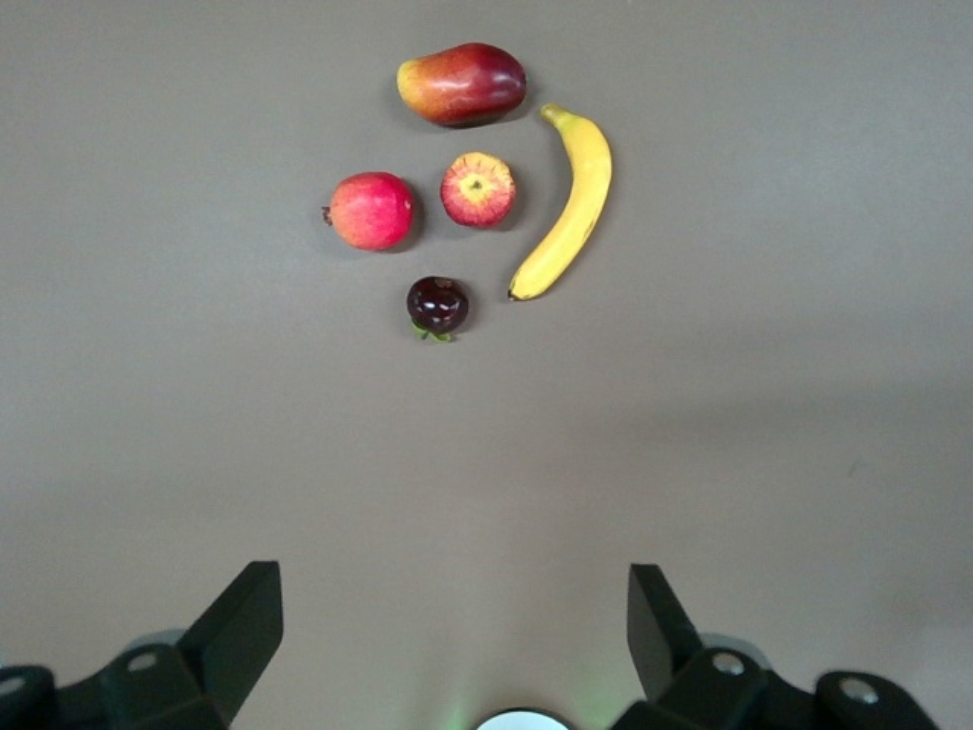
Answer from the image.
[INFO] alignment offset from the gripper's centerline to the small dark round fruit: Left 0.043 m, up 0.092 m.
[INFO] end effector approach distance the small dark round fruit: 0.418 m.
